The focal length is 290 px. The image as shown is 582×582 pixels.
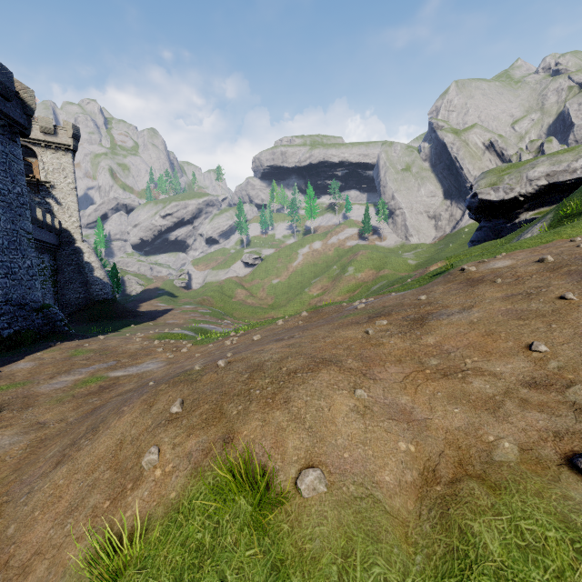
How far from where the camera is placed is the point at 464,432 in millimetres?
3523

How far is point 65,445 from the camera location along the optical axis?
5.56 m

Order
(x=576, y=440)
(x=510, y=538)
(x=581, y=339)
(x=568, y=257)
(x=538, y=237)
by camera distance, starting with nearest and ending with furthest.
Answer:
1. (x=510, y=538)
2. (x=576, y=440)
3. (x=581, y=339)
4. (x=568, y=257)
5. (x=538, y=237)

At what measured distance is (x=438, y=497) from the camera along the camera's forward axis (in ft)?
9.55

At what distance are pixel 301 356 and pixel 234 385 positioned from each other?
1322mm

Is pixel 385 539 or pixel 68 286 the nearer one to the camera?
pixel 385 539

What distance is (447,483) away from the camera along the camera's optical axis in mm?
3010

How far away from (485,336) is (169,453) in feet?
17.7

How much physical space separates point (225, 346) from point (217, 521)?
8764 mm

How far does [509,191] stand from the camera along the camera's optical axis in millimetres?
24266

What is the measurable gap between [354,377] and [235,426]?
1.86 metres

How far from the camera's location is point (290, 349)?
5922 millimetres

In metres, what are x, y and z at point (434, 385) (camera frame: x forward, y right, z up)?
(4.27, 2.10, -1.38)

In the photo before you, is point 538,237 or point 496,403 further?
point 538,237

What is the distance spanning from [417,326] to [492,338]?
1.41 metres

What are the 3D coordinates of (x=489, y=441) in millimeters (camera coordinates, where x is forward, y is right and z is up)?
(3348, 2286, -1731)

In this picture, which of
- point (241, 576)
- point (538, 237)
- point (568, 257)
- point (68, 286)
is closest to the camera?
point (241, 576)

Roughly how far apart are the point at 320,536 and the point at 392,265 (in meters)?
65.4

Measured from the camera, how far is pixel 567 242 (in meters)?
9.65

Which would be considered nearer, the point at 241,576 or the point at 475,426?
the point at 241,576

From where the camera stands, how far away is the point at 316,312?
1279 cm

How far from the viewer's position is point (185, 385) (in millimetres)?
5148

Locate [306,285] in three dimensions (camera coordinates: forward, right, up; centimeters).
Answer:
(7025, 362, 121)
